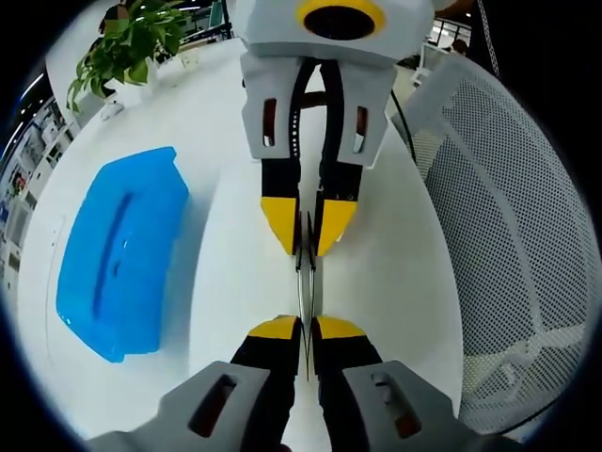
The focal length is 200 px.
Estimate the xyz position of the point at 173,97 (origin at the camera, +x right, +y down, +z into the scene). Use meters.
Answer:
(-0.301, -0.293, 0.305)

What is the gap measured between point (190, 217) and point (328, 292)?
0.439 feet

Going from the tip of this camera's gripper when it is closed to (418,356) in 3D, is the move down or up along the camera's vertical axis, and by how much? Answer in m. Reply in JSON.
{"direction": "down", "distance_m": 0.039}

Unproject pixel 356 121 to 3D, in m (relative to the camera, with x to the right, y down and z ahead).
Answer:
(0.028, -0.057, 0.095)

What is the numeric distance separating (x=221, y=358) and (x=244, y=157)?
7.33 inches

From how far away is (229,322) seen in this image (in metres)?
0.118

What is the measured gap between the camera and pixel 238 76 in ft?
1.103

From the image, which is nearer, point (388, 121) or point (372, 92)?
point (372, 92)

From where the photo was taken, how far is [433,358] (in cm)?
10.5

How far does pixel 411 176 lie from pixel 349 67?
152 mm

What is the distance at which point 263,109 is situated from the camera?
9.2 cm

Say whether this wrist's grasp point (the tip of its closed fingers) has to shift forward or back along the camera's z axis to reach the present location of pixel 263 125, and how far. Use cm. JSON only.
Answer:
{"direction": "back", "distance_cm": 1.9}

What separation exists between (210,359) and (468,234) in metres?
0.273

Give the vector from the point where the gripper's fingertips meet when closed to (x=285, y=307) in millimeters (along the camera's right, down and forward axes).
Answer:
(-17, -4, 11)

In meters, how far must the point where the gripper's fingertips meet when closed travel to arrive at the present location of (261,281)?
0.045

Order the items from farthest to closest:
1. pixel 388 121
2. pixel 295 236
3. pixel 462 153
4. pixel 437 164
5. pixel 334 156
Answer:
pixel 388 121
pixel 437 164
pixel 462 153
pixel 295 236
pixel 334 156

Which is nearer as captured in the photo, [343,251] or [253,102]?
[253,102]

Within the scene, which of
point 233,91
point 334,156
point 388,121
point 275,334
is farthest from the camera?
point 233,91

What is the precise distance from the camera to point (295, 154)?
10.4 cm

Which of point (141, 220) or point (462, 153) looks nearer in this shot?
point (141, 220)

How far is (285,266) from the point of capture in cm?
14.1

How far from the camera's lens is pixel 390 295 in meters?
0.132

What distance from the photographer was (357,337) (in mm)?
79

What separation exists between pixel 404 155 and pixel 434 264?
13.6 centimetres

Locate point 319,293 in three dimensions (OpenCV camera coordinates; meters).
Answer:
(0.009, 0.046, 0.132)

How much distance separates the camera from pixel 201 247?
144 millimetres

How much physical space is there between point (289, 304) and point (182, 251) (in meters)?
0.097
